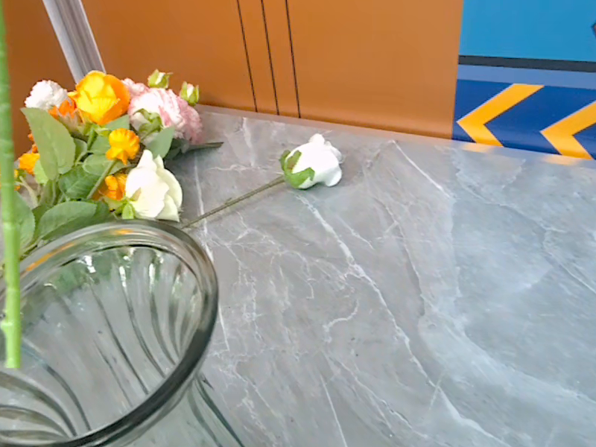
Would you say the spot at pixel (x=365, y=9) lies more than 37 cm from where the camera is? -> Yes
Compute the depth of the spot at pixel (x=583, y=128) in camera coordinates. Use a full sentence. -> The spot at pixel (x=583, y=128) lies at roughly 57.3 cm from the camera.
What's the distance from my viewpoint to the spot at pixel (x=66, y=74)? Use a full sentence. -> Seen from the camera, the spot at pixel (x=66, y=74) lies at a depth of 83.7 cm.
Quick check: how far is the spot at pixel (x=585, y=211) from the spot at pixel (x=443, y=389)? Use a full sentence. -> A string stretched from the spot at pixel (x=585, y=211) to the spot at pixel (x=443, y=389) would measure 22.7 cm.
If I'm looking through this camera, how far away is the spot at pixel (x=354, y=173)? Use a full sentence. -> The spot at pixel (x=354, y=173) has a depth from the camera of 58.5 cm.
